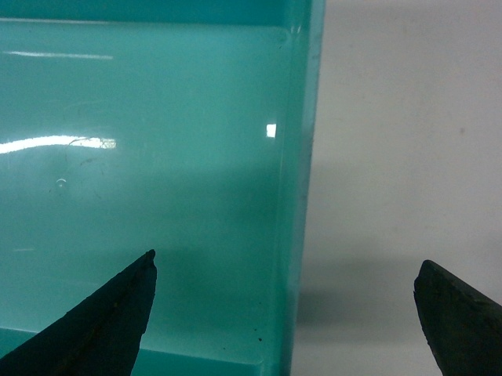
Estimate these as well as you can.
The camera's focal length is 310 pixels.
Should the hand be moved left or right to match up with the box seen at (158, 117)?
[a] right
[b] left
[b]

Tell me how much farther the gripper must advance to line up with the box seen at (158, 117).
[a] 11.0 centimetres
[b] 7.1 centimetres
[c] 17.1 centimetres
[a]

